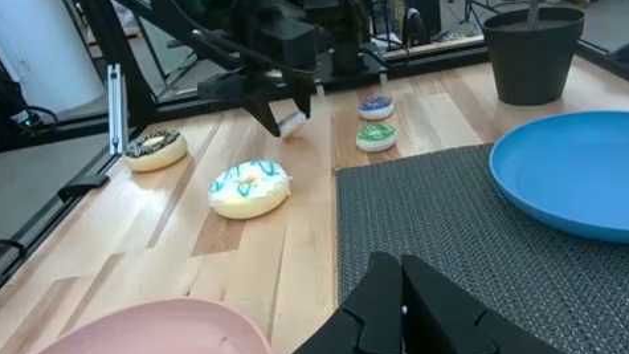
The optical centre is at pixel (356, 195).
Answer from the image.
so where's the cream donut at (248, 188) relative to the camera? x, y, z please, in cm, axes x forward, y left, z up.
[42.7, 10.6, 0.9]
